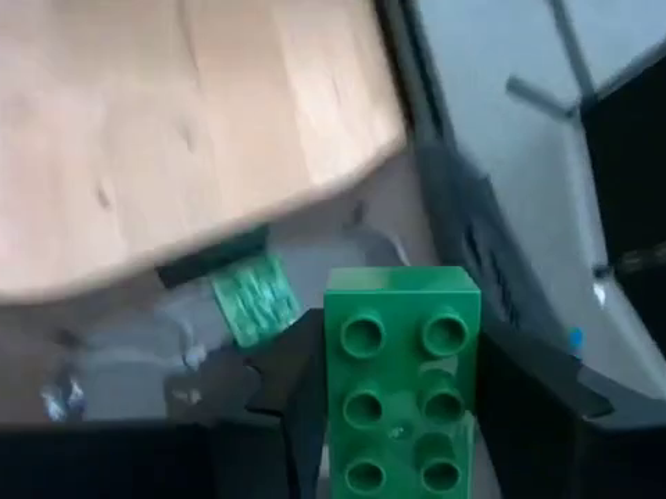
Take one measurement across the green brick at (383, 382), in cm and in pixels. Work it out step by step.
Actual size ≈ 2.9 cm
Opposite edges: (328, 382), (475, 382)
Apparent size = 475 − 328 = 147 px
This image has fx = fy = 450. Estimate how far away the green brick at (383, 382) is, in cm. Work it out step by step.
Distance from the camera = focal length × actual size / apparent size = 450 × 2.9 / 147 = 8.9 cm
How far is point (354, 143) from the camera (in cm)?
26.2
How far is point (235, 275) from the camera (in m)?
0.222
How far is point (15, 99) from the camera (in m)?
0.216
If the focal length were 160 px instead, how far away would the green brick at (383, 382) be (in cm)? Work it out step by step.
Distance from the camera = focal length × actual size / apparent size = 160 × 2.9 / 147 = 3.2 cm
